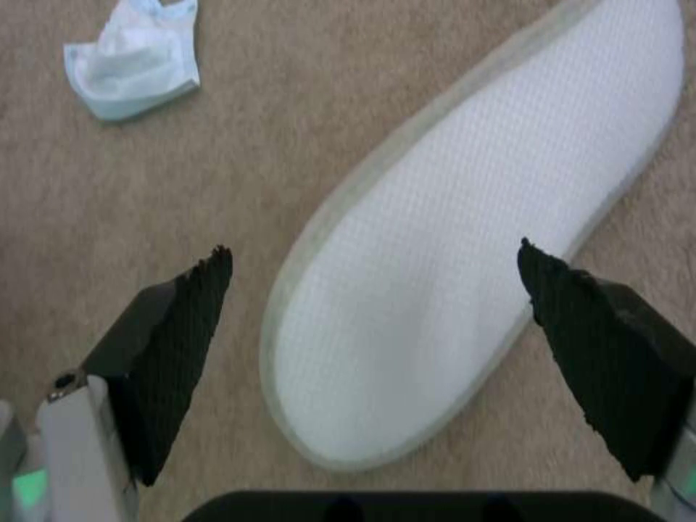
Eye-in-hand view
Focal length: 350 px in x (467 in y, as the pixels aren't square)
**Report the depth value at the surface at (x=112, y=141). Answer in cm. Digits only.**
30.4

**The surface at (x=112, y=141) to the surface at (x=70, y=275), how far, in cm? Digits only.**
9.2

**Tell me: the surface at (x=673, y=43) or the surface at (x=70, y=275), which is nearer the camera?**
surface at (x=673, y=43)

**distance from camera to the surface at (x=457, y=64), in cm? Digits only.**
25.1

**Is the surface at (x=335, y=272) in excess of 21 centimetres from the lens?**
No

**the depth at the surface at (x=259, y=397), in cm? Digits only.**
23.0

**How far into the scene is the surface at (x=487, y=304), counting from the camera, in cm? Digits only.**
18.0

